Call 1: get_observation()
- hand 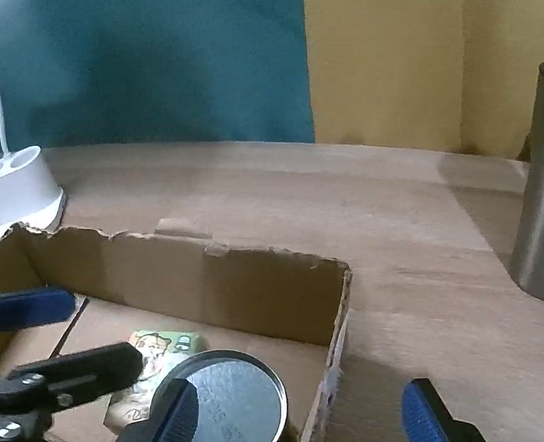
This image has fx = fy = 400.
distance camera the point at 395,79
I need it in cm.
36.7

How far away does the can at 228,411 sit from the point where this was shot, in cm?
13.5

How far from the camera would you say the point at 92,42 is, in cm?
42.2

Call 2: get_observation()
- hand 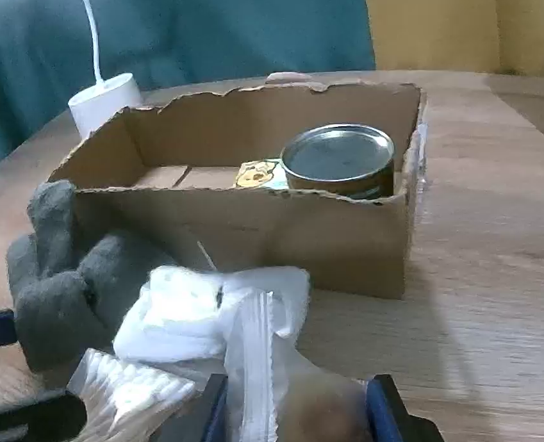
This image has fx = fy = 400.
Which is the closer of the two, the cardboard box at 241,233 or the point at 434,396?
point at 434,396

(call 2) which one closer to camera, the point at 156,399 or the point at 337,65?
point at 156,399

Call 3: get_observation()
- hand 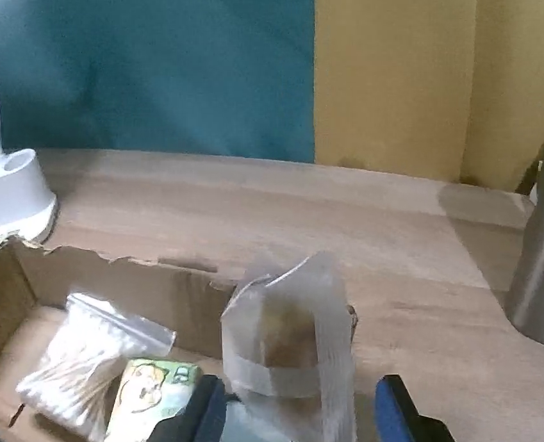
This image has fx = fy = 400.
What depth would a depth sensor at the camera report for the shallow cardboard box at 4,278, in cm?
24.7

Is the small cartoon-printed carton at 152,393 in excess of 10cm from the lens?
yes

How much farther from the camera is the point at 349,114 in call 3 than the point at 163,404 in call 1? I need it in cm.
30.1

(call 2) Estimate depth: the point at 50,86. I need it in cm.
67.4

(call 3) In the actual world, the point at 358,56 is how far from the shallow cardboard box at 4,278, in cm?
35.6

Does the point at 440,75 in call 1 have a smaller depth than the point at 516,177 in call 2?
no

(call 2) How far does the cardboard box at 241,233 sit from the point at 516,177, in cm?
20.3

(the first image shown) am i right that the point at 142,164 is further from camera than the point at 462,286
yes

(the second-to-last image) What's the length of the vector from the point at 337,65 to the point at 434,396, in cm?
46.5

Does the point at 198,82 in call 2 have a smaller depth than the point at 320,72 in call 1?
no

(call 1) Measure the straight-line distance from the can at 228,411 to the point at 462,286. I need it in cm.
19.2

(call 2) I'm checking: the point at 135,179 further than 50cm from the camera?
no

